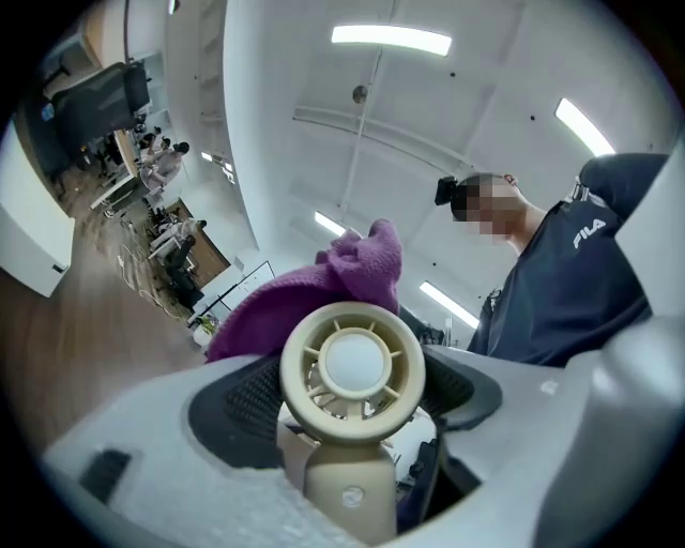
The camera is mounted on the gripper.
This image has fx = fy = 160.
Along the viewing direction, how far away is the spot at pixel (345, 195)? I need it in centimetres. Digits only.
275
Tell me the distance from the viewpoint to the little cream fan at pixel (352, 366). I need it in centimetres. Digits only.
7
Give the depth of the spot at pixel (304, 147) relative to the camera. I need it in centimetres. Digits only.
261
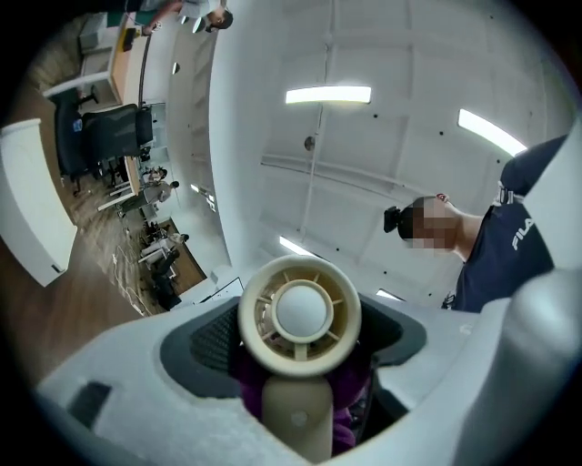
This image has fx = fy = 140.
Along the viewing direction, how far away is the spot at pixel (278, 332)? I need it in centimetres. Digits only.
8
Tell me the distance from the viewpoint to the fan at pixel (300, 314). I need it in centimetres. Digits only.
8
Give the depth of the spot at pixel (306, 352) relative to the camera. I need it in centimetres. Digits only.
7
